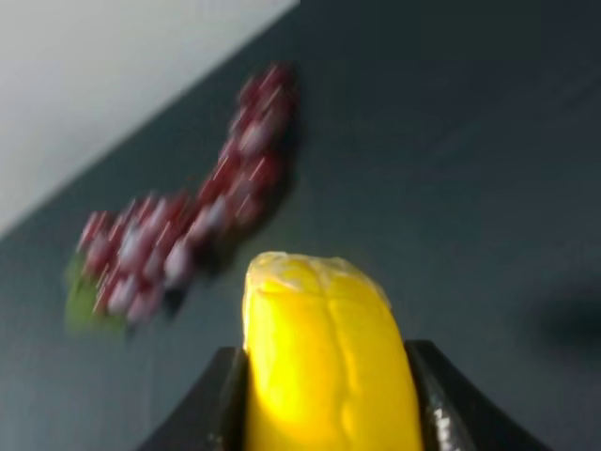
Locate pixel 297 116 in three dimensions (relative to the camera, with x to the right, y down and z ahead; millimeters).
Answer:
(-4, -84, 437)

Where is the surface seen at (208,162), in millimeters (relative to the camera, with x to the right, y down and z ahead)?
(-82, -56, 500)

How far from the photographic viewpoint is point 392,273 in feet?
1.169

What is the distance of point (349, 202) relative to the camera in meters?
0.389

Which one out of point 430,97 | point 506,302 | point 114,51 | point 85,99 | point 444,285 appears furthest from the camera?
point 85,99

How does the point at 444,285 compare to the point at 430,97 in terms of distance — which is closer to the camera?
the point at 444,285

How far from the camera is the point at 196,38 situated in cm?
53.9

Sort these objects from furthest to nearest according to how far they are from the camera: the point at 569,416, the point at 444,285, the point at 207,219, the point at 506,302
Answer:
the point at 207,219
the point at 444,285
the point at 506,302
the point at 569,416

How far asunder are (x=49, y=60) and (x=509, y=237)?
1.523 ft

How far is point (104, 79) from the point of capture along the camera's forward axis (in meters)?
0.580

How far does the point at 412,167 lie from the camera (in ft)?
1.184

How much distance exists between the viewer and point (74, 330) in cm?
59.8

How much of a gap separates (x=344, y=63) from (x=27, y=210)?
1.618ft

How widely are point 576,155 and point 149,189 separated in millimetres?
385

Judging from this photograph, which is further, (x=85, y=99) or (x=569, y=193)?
(x=85, y=99)

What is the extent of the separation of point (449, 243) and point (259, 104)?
0.180 meters

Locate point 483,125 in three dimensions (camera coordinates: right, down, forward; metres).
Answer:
(0.105, -0.059, 0.335)

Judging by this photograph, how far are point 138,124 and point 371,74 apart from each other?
28.8cm

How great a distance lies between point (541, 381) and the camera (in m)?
0.289

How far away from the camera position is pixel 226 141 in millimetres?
489

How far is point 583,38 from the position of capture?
1.004ft

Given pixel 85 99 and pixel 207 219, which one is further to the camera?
pixel 85 99

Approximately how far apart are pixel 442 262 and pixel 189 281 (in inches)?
9.28
